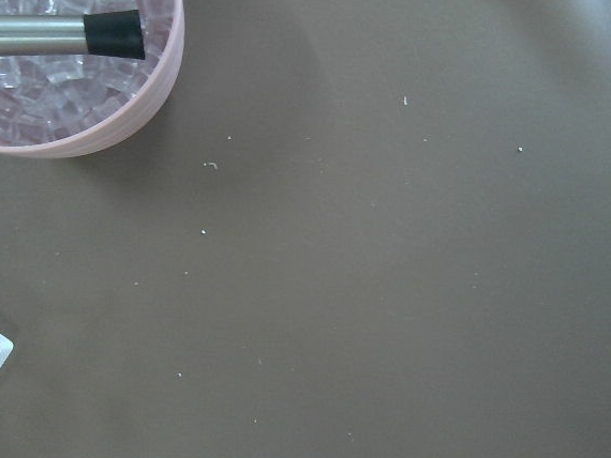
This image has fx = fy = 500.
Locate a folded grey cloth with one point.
not in view
